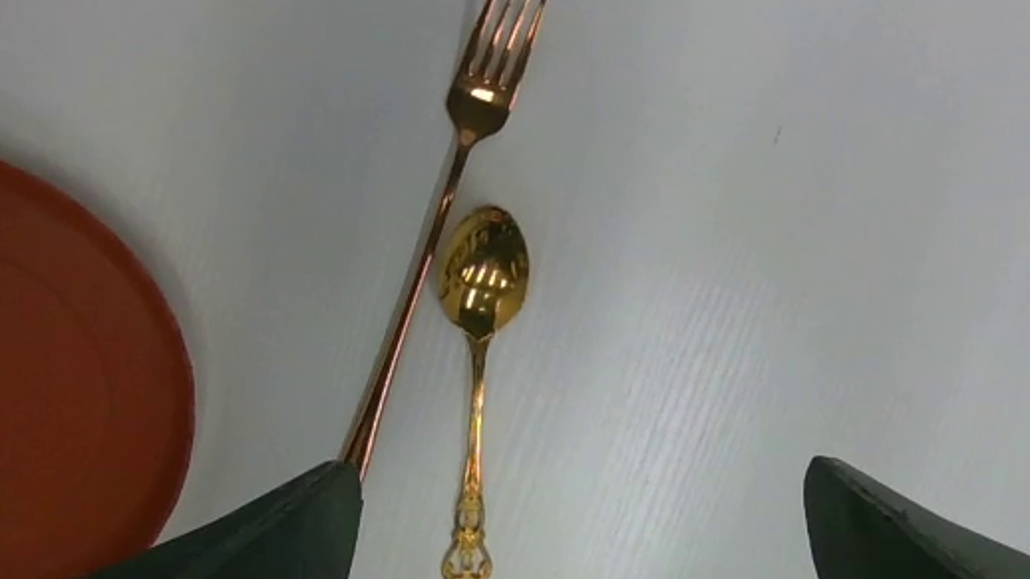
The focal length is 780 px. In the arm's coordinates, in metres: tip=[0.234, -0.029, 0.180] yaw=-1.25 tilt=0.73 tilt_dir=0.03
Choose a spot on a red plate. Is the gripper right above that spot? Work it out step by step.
Red plate: pixel (58, 363)
Spot straight below the gripper: (480, 352)
Error right in the picture: about -0.150 m
Error up in the picture: about 0.002 m
Picture right, in the arm's axes = (cos(yaw), sin(yaw)) = (cos(-1.25), sin(-1.25)) = (0.315, -0.949)
Picture up, in the arm's axes = (-sin(yaw), cos(yaw)) = (0.949, 0.315)
Move = error right * picture right + error up * picture up = -0.150 * (0.315, -0.949) + 0.002 * (0.949, 0.315) = (-0.045, 0.143) m
Target = tip + move = (0.234, -0.029) + (-0.045, 0.143) = (0.189, 0.114) m
Length of the move = sqrt((-0.045)^2 + 0.143^2) = 0.150 m
Lined up (within 0.02 m)? 0.150 >= 0.02, so no
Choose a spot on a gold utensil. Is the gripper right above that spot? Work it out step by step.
Gold utensil: pixel (482, 279)
Spot straight below the gripper: (480, 352)
Error right in the picture: about -0.001 m
Error up in the picture: about 0.030 m
Picture right, in the arm's axes = (cos(yaw), sin(yaw)) = (cos(-1.25), sin(-1.25)) = (0.315, -0.949)
Picture up, in the arm's axes = (-sin(yaw), cos(yaw)) = (0.949, 0.315)
Move = error right * picture right + error up * picture up = -0.001 * (0.315, -0.949) + 0.030 * (0.949, 0.315) = (0.028, 0.010) m
Target = tip + move = (0.234, -0.029) + (0.028, 0.010) = (0.262, -0.019) m
Length of the move = sqrt(0.028^2 + 0.010^2) = 0.030 m
Lined up (within 0.02 m)? 0.030 >= 0.02, so no
